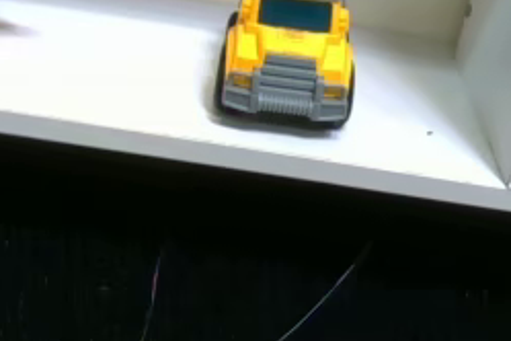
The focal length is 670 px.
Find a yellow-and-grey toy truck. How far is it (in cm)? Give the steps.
Location: (290, 31)
Edges: (229, 20), (349, 37)
Size in the image = sqrt((349 - 229)**2 + (37 - 20)**2) = 121 px
True size ~ 5.8 cm
Depth = focal length * true size / size in the image = 670 * 5.8 / 121 = 32.1 cm
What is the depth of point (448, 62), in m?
0.436
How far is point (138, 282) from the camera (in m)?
0.346
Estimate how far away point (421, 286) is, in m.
0.381
